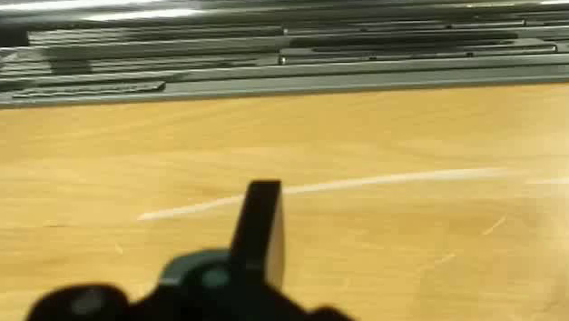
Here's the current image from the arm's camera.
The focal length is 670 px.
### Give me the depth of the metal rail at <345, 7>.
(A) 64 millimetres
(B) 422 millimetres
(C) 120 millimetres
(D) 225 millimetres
B

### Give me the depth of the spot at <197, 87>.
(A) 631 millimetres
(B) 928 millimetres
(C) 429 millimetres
C

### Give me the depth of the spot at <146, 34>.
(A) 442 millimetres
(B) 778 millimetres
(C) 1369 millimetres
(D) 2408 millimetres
A

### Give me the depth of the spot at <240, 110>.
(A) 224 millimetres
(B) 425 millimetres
B

